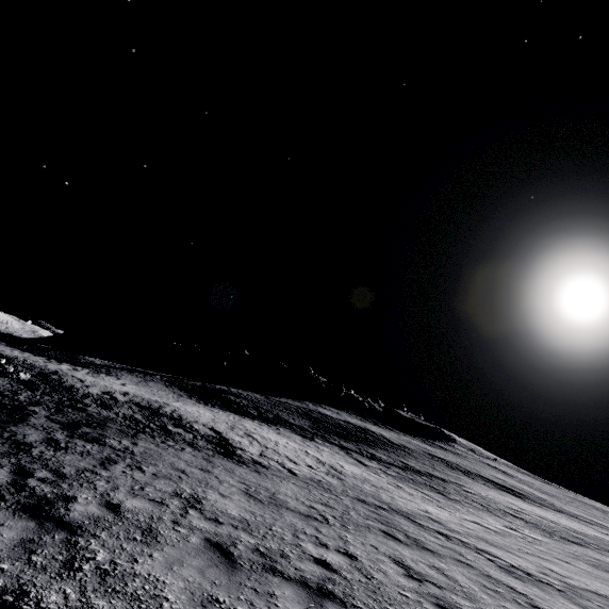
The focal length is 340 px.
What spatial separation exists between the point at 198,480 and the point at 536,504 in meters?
39.6

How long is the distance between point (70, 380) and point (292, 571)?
24035 millimetres

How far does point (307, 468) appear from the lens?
1814cm

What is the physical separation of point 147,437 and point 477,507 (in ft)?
66.4

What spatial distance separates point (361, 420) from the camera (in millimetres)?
59621

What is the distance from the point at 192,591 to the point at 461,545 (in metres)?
9.90

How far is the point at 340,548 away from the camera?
7.40 meters

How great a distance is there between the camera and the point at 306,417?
4343 centimetres

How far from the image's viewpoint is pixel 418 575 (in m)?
7.13

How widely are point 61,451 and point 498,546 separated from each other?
14835 millimetres

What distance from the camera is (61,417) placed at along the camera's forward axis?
1418cm

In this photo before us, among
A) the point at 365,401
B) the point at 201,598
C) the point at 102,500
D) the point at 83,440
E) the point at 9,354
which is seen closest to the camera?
the point at 201,598

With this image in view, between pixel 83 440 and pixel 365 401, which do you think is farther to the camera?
pixel 365 401

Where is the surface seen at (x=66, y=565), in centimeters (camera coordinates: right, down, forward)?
(-303, 335, 437)

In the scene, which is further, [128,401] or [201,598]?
[128,401]

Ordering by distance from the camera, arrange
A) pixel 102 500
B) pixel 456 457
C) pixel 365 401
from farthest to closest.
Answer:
pixel 365 401 → pixel 456 457 → pixel 102 500

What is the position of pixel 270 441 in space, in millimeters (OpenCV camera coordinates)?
(-2279, 9383, 23170)

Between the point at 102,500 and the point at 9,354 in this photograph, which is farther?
the point at 9,354

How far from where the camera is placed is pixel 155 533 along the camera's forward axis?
5836 mm

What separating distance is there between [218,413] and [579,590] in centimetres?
2559

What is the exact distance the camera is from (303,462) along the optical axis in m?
19.7

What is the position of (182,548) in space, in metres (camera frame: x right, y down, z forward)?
(-1.97, 3.97, 5.54)

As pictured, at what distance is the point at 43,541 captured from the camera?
4831 millimetres
